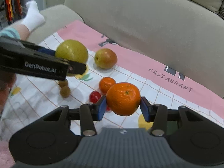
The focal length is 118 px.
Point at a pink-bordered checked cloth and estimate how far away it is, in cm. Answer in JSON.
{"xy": [157, 75], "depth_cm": 37.9}
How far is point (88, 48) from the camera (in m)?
0.40
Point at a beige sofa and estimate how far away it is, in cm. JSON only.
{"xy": [157, 25], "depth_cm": 40.9}
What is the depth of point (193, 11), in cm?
34.8
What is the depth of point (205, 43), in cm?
35.5
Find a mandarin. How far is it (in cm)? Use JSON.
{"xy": [123, 99], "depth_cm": 12.8}
